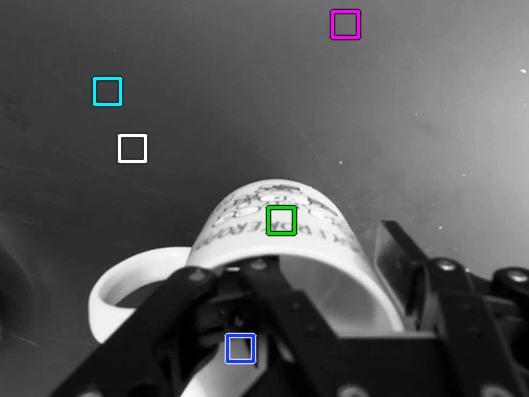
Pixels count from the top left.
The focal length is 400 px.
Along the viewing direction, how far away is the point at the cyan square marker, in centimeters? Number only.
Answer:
20.3
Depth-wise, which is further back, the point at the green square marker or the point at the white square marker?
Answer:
point at the white square marker
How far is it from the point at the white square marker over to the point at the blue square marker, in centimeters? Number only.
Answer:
11.4
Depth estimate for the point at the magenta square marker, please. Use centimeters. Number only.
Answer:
19.1
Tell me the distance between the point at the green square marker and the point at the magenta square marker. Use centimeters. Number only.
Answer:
10.5
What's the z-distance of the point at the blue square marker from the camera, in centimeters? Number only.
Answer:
17.9
